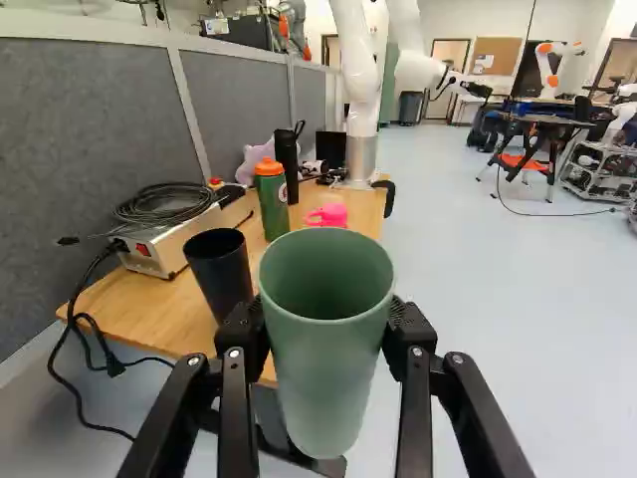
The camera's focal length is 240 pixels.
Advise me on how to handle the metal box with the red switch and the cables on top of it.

Switch it off and unplug it before moving it, and keep its cables from snagging.

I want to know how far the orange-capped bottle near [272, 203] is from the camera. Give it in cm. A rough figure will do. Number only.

60

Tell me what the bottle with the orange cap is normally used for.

It is normally used for carrying and drinking water or other beverages.

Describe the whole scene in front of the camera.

This looks like a robotics lab with white robot arms, a pale floor and a grey partition along the left side. A gripper holds an open-topped container in the foreground, in front of a wooden work surface with drinkware, cables and an electrical box. More equipment, tables and doors are visible in the background.

